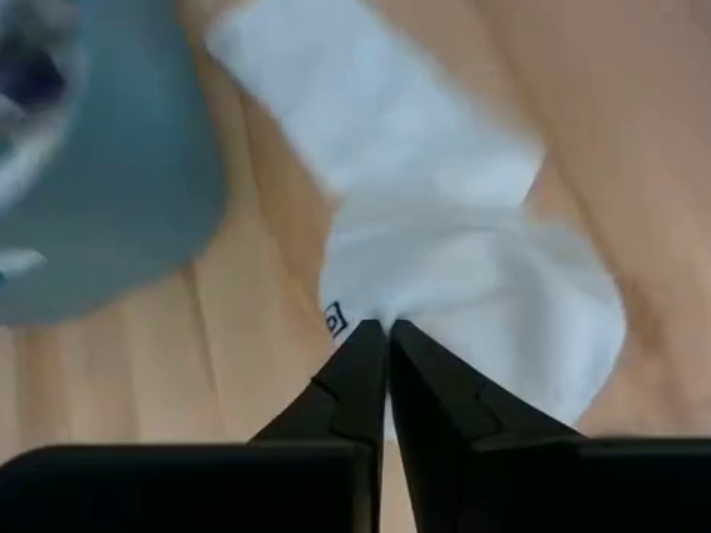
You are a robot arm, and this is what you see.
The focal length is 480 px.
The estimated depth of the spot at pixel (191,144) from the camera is 22.3 centimeters.
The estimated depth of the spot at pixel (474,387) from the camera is 7.3 centimeters.
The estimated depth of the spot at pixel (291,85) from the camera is 25.5 centimeters.
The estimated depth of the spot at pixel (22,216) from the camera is 15.6 centimeters.
